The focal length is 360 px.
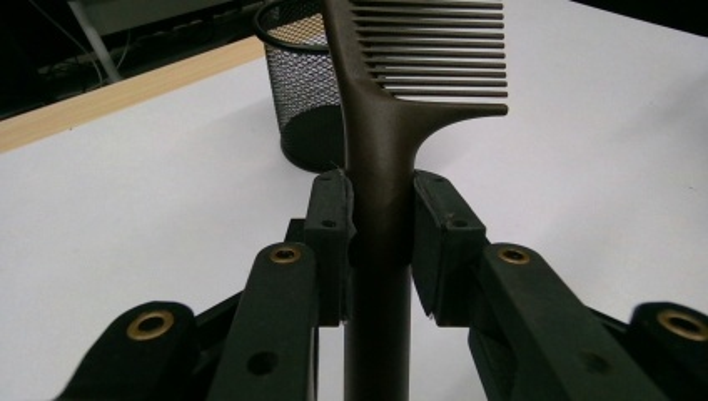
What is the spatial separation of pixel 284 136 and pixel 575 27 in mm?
397

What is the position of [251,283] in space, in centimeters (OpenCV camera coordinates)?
(-1.8, 1.5, 6.5)

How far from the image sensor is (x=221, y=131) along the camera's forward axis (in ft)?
1.014

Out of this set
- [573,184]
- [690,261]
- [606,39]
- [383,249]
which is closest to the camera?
[383,249]

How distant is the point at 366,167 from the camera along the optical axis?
0.320 feet

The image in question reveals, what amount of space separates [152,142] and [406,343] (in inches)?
11.11

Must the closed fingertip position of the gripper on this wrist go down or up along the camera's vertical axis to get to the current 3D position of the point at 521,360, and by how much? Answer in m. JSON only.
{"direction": "down", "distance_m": 0.017}

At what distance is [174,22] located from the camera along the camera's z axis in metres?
1.835

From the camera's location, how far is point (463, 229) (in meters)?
0.076

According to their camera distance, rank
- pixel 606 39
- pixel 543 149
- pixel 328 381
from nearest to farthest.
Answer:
1. pixel 328 381
2. pixel 543 149
3. pixel 606 39

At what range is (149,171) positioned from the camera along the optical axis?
276 millimetres

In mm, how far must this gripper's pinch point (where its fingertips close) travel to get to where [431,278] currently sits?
33

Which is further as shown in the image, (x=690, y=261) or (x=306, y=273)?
(x=690, y=261)

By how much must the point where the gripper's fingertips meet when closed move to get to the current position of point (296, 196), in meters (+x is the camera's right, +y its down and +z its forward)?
(-0.051, -0.011, 0.144)

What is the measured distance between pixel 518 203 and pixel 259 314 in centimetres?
23.4

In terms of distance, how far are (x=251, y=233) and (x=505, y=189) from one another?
0.588 ft

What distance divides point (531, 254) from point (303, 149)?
8.47 inches

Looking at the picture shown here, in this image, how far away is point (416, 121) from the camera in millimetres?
98

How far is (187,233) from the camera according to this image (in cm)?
23.6

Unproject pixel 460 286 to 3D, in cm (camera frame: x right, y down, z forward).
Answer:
(2.3, 1.9, 8.0)

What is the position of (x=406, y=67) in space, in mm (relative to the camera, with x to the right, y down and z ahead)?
(15, -38, 103)

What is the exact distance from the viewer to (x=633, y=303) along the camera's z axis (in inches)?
7.92

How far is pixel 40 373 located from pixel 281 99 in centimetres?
19.7

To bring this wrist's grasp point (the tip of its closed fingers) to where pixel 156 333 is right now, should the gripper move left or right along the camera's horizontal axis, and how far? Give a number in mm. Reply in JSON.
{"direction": "left", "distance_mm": 41}

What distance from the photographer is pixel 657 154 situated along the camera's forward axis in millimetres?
284

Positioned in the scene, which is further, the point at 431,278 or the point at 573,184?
the point at 573,184

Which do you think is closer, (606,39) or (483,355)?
(483,355)
